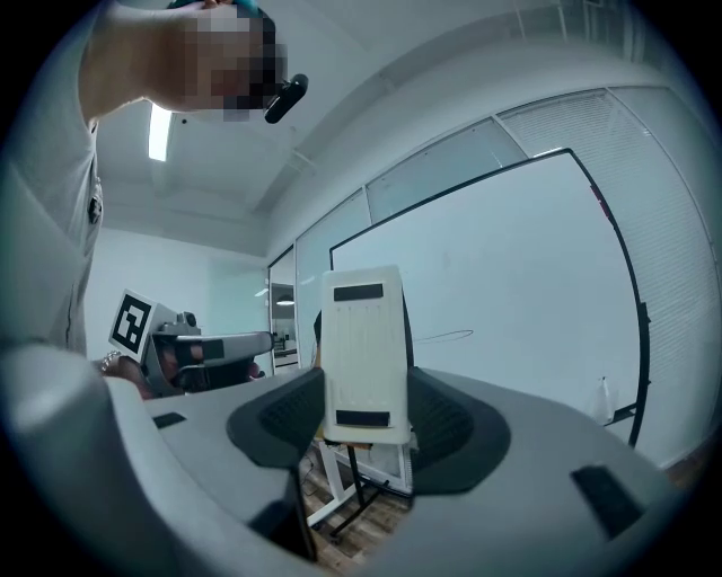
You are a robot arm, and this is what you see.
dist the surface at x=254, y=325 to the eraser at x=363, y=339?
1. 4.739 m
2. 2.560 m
2.
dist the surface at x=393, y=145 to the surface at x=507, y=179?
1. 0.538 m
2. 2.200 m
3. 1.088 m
3.
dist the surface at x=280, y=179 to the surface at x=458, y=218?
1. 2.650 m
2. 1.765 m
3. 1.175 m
1.
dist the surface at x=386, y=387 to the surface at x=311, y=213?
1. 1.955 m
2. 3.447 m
1.
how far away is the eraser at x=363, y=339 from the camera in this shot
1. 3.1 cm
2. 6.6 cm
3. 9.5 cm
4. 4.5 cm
3.
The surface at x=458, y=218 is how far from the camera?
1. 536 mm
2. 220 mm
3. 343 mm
1.
